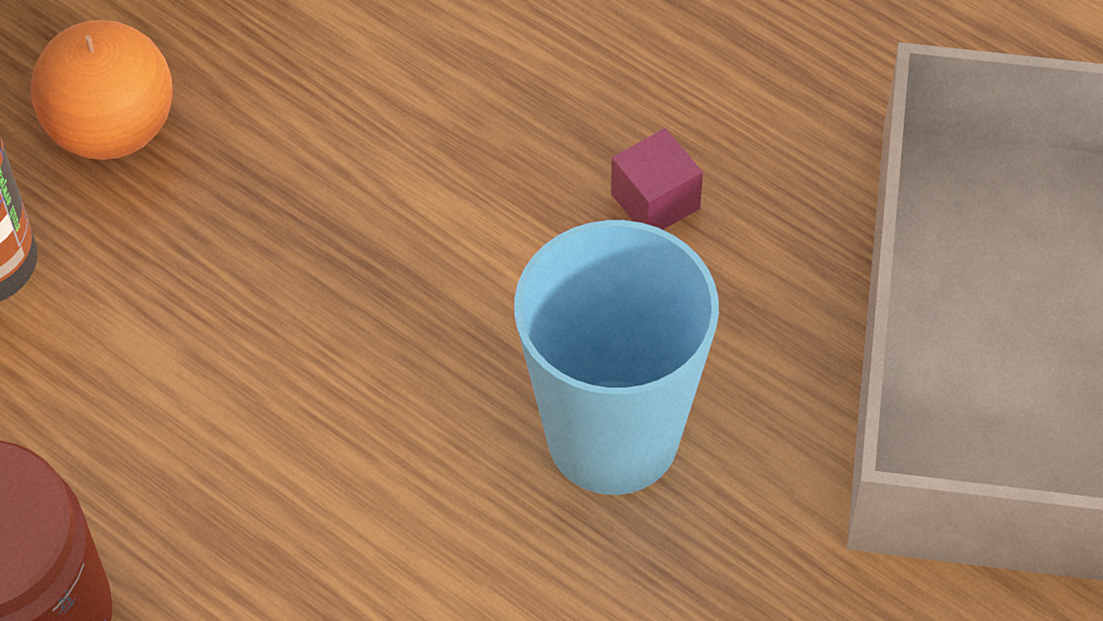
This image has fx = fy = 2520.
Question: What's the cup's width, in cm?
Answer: 7.9

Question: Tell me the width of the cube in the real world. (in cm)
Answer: 4.3

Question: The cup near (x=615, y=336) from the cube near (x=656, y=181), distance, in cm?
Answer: 9.0

